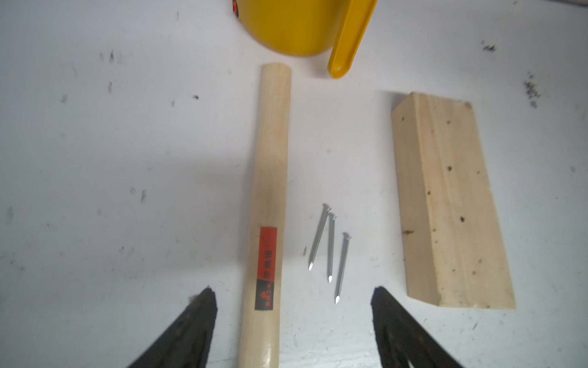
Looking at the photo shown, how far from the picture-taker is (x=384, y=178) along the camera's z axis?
9.40 inches

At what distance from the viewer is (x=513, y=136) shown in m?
0.296

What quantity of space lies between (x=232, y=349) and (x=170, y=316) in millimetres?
58

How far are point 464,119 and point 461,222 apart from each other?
0.113m

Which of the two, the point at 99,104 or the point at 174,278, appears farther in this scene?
the point at 99,104

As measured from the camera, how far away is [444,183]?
0.668ft

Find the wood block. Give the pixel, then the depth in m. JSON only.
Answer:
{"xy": [445, 197], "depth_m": 0.200}

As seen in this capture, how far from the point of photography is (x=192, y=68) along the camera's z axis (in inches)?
9.37

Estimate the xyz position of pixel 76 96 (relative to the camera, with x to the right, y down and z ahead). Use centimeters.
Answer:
(-21.7, -7.8, 20.7)

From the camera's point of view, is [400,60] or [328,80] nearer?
[328,80]

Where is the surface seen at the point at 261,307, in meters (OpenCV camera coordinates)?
(-0.025, 0.095, 0.165)

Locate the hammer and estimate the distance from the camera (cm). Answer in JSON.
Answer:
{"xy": [271, 178], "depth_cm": 19.7}

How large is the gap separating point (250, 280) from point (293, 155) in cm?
12.4

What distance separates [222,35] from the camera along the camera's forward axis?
25.8 cm

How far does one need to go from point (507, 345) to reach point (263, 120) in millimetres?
329

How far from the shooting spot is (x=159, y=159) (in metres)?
0.203

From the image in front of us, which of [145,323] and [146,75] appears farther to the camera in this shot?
[146,75]

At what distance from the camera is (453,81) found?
0.307m

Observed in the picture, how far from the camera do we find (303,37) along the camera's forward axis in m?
0.234
